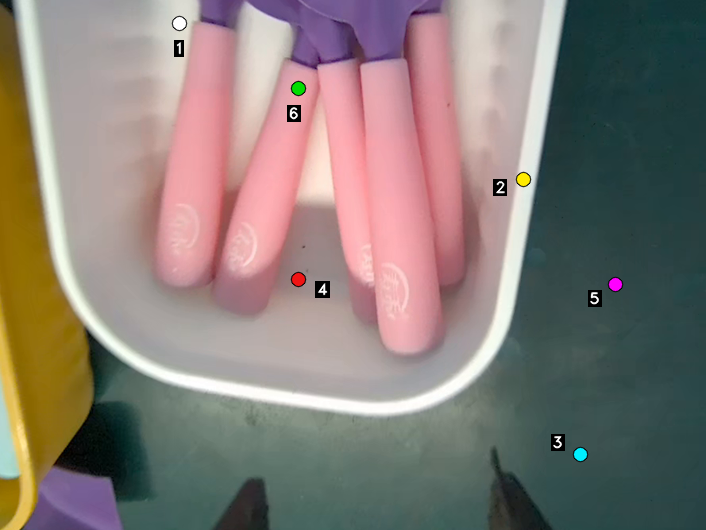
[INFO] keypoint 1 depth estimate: 0.22 metres
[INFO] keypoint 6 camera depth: 0.20 metres
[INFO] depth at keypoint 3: 0.27 metres
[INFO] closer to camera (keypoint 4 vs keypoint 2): keypoint 2
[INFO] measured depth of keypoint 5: 0.23 metres
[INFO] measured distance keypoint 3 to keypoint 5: 0.09 metres
